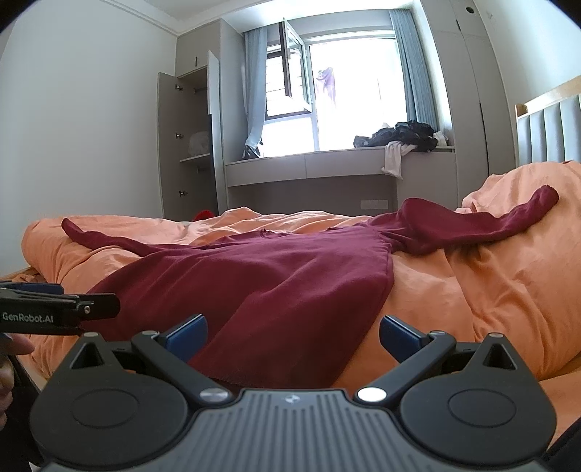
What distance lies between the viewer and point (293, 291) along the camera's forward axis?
243 millimetres

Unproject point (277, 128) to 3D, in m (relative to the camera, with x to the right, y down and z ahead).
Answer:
(-0.182, -1.281, 2.594)

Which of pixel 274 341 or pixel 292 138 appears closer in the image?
pixel 274 341

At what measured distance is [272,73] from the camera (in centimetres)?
245.9

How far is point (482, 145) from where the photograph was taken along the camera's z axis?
150.7 centimetres

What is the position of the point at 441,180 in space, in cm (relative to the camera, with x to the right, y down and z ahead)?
(104.2, -51.1, 167.4)

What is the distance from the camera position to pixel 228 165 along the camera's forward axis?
6.987 feet

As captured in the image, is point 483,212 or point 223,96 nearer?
point 483,212

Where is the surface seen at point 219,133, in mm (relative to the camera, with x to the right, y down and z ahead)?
(-635, -980, 2022)

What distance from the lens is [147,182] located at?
6.432 ft

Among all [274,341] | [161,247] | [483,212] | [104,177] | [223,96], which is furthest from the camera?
[223,96]

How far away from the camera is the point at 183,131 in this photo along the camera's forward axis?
2.265m

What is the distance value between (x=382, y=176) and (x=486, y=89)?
1256 millimetres

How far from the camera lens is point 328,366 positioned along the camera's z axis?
216mm

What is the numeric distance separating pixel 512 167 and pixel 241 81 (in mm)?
2591

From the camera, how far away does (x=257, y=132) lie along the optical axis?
7.586ft

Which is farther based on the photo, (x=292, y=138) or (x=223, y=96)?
(x=292, y=138)

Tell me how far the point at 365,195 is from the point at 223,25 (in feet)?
7.290

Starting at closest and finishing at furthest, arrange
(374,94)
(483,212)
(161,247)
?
1. (483,212)
2. (161,247)
3. (374,94)

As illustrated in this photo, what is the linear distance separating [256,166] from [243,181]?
0.569 feet

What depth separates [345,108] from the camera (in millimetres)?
2482

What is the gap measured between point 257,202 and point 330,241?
2.326m

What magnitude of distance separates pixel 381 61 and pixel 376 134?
4.081ft
